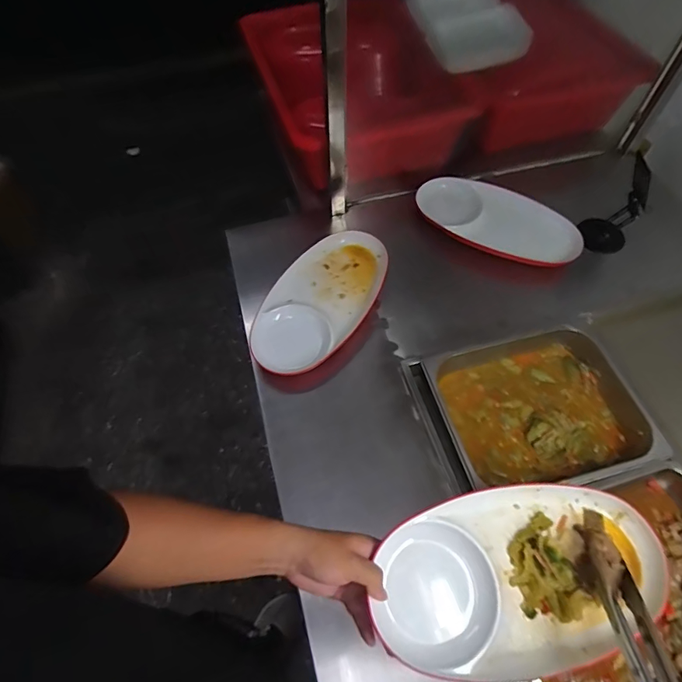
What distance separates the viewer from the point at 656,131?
1.144 m

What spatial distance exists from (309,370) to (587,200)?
0.843 meters

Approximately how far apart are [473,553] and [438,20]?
102.9cm

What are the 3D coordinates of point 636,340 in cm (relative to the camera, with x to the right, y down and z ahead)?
(63.3, -0.1, 93.0)

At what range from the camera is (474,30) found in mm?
926

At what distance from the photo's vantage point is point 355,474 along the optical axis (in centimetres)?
68.2

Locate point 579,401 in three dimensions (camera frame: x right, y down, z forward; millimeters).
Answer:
(416, 105, 755)

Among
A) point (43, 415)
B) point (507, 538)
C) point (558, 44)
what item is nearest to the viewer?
point (507, 538)

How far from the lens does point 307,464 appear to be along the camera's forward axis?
0.686 m

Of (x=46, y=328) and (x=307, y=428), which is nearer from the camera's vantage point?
(x=307, y=428)

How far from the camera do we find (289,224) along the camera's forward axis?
0.978 meters

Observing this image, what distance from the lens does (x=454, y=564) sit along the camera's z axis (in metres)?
0.478

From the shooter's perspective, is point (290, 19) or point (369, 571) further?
point (290, 19)

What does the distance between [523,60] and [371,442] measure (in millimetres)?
842

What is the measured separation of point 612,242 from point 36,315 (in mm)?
1845

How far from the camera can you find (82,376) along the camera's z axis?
154.8 centimetres

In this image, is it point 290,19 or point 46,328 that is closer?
point 290,19

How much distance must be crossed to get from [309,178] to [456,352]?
47.6 cm

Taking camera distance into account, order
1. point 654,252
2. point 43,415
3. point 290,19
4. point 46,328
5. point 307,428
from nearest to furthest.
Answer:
point 307,428 → point 654,252 → point 290,19 → point 43,415 → point 46,328

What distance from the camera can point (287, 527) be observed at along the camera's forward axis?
46.3 cm

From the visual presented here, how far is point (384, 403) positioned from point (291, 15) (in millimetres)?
976

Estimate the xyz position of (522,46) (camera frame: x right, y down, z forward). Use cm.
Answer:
(37.3, -60.4, 89.2)

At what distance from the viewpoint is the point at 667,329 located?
90.5 centimetres
